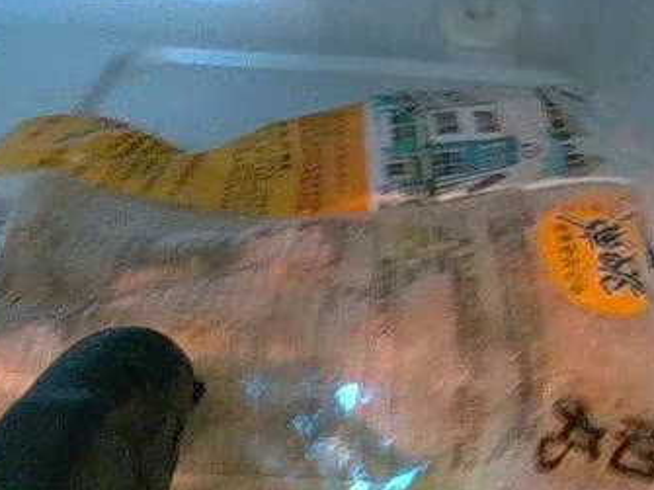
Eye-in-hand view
[request] Estimate depth: the point at [264, 188]. Answer in a sentence.
[reply] It's about 159 millimeters away.
[request] Is the point at [432, 422] less than 40 millimeters out from the lens? Return a boolean.
[reply] false
[request] Estimate the camera's range to the point at [41, 147]. Tell me briefly.
[reply] 170 millimeters or so.
[request] What depth would a depth sensor at the camera report for the point at [305, 155]? Answer in a sentence.
[reply] I'd say 166 millimeters.
